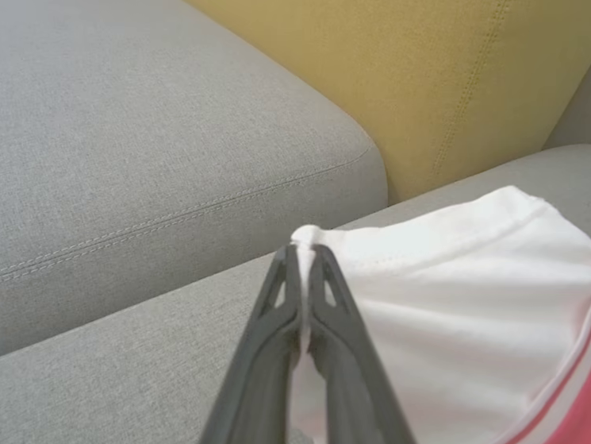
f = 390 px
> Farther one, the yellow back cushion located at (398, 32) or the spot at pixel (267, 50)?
The spot at pixel (267, 50).
